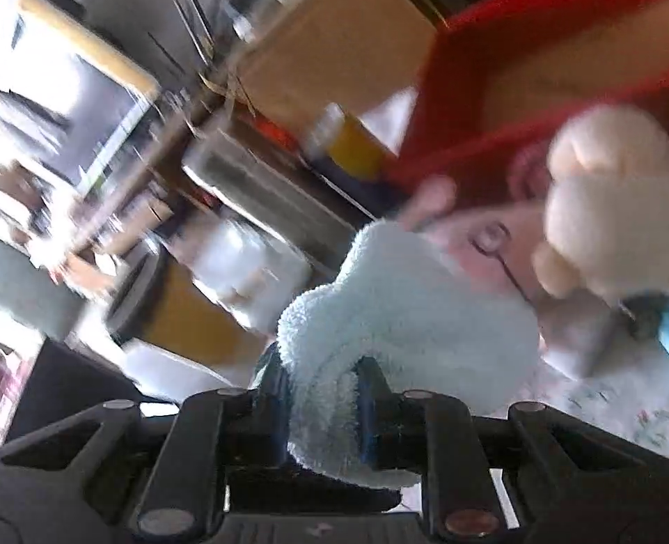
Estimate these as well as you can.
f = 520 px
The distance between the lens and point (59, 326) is 338.4 cm.
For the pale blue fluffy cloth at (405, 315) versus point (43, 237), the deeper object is point (43, 237).
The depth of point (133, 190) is 135.6 cm.
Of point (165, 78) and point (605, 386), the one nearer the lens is point (605, 386).
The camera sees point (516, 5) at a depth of 39.3 cm.
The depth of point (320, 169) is 41.9 cm.
